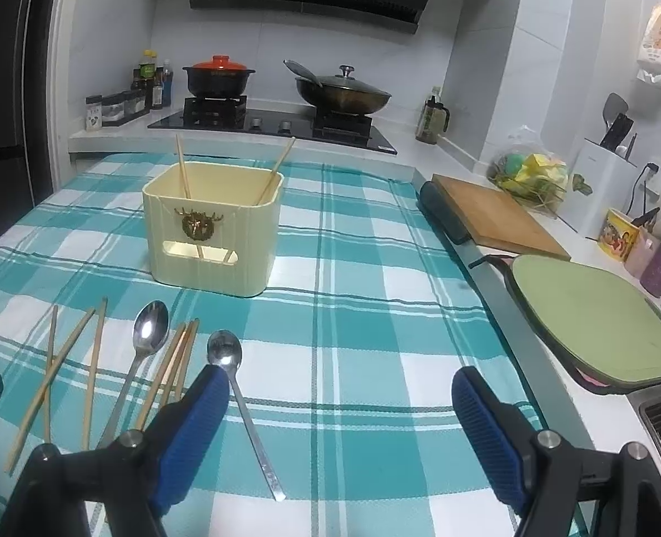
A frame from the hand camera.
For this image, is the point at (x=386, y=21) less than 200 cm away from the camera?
yes
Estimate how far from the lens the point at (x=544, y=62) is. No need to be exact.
It's roughly 74 cm from the lens.
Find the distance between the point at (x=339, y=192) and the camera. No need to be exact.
I'd say 75 cm.
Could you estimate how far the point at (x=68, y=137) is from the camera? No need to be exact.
It's roughly 73 cm from the lens.
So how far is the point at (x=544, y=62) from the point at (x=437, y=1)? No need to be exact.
Close to 58 cm.
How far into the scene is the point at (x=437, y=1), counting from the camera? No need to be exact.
I'd say 103 cm.
